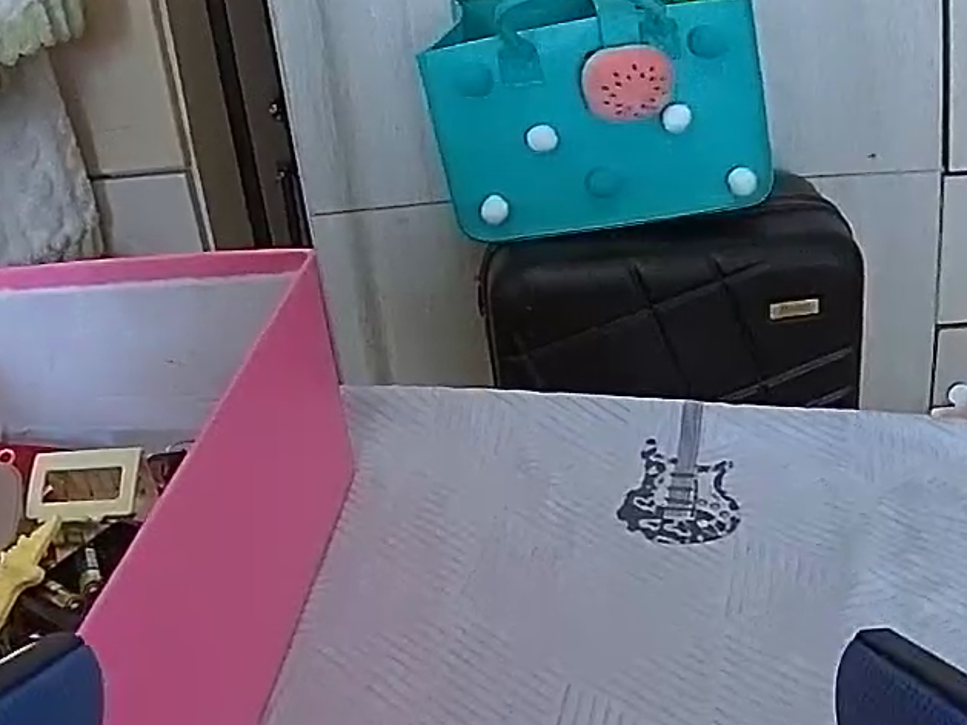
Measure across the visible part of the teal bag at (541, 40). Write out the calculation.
Actual size ≈ 30.1 cm
Endpoints: (416, 58), (751, 11)
Size in pixels = sqrt((751 - 416)^2 + (58 - 11)^2) = 338 px
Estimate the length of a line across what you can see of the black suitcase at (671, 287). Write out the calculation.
Actual size ≈ 36.2 cm
Endpoints: (480, 281), (863, 293)
Size in pixels = sqrt((863 - 480)^2 + (293 - 281)^2) = 383 px
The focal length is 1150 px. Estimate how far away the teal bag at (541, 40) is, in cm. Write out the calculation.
Depth = focal length * actual size / size in pixels = 1150 * 30.1 / 338 = 102.4 cm
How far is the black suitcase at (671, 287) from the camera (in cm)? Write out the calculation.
Depth = focal length * actual size / size in pixels = 1150 * 36.2 / 383 = 108.7 cm
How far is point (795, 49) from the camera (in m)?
1.138
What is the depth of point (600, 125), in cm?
101.1
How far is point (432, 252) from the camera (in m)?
1.290
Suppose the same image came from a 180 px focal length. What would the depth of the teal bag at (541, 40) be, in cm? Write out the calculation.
Depth = focal length * actual size / size in pixels = 180 * 30.1 / 338 = 16.0 cm
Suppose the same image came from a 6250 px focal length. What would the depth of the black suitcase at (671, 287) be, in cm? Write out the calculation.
Depth = focal length * actual size / size in pixels = 6250 * 36.2 / 383 = 590.7 cm
